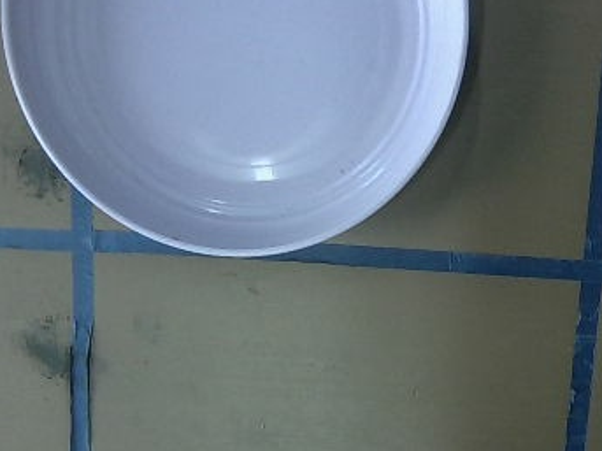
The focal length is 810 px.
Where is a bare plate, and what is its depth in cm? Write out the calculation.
Location: (229, 44)
Opposite edges: (6, 62), (465, 62)
Apparent span = 465 - 6 = 459 px
Physical span ~ 19.7 cm
Depth = focal length * physical span / apparent span = 810 * 19.7 / 459 = 34.8 cm
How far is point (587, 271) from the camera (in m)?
0.378
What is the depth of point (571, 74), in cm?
36.5
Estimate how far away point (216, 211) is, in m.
0.371
